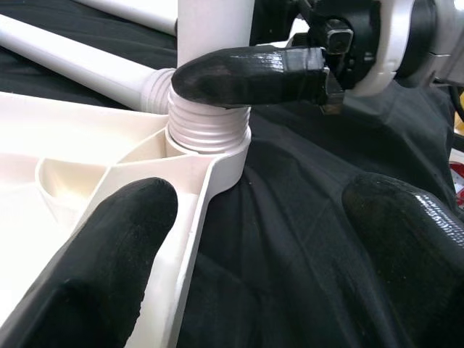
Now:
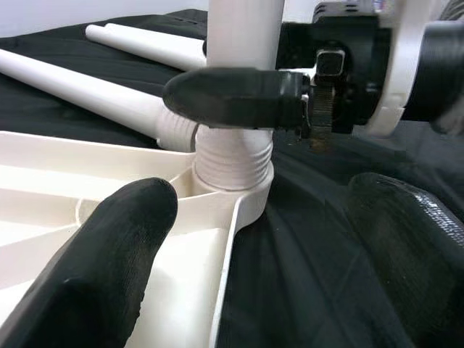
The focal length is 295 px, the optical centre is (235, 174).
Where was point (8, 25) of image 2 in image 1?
out of view
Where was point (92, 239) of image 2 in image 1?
on the gripper
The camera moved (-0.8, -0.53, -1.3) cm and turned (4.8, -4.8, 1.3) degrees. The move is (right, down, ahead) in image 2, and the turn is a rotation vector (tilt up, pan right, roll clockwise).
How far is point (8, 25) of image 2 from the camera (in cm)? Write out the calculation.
Same point in image 1: out of view, so can't triangulate
Depth by eye ~ 49.9 cm
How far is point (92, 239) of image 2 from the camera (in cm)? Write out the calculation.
Same point in image 1: it moves with the camera, so can't triangulate
Depth by eye ~ 6.1 cm
